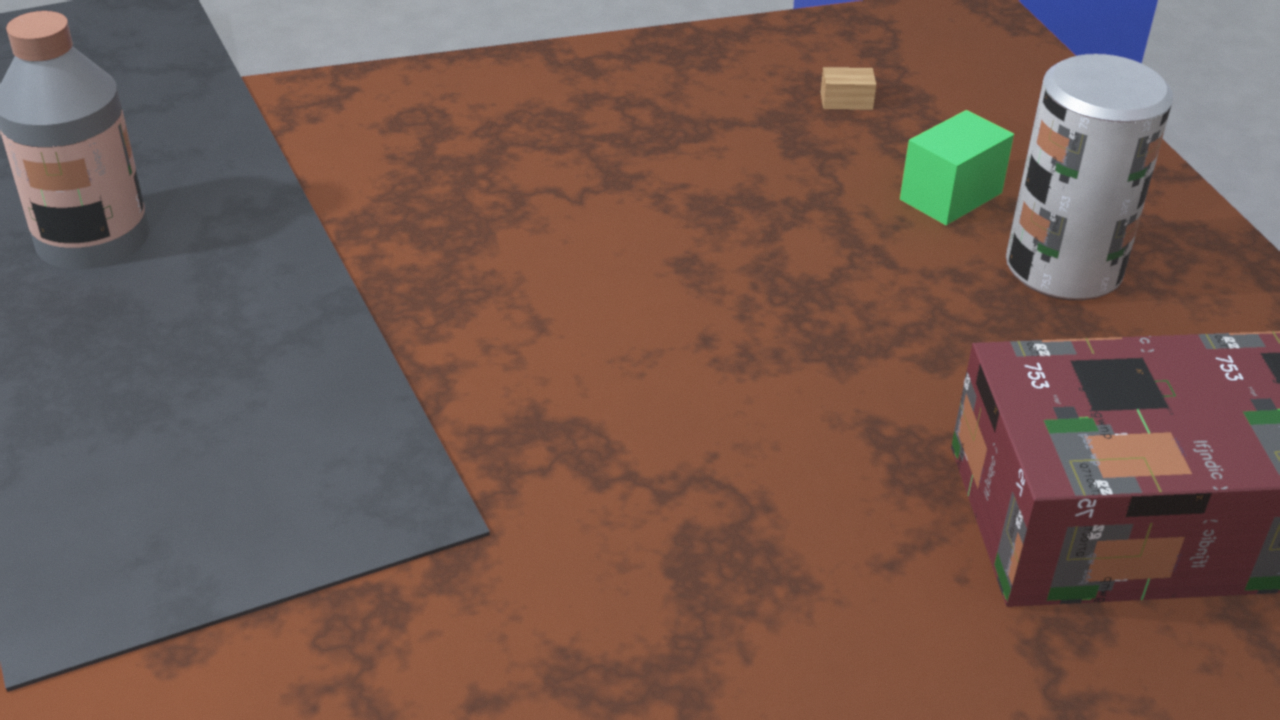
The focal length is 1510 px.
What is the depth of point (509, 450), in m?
0.74
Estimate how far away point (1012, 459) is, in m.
0.65
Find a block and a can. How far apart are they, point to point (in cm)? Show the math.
Block: pixel (848, 88), depth ≈ 98.8 cm
Can: pixel (1087, 175), depth ≈ 78.7 cm
Difference in the image plane ≈ 12.7 cm
Depth difference = 98.8 - 78.7 = 20.1 cm
Straight-line distance = √(difference in the image plane² + depth difference²) = √(12.7² + 20.1²) = 23.8 cm
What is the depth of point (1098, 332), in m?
0.82
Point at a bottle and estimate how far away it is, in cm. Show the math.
Pixel: (69, 149)
Edges: (35, 12), (96, 267)
Apparent span = √((96 - 35)² + (267 - 12)²) = 262 px
Real span ≈ 14.1 cm
Depth = focal length × real span / apparent span = 1510 × 14.1 / 262 = 81.3 cm
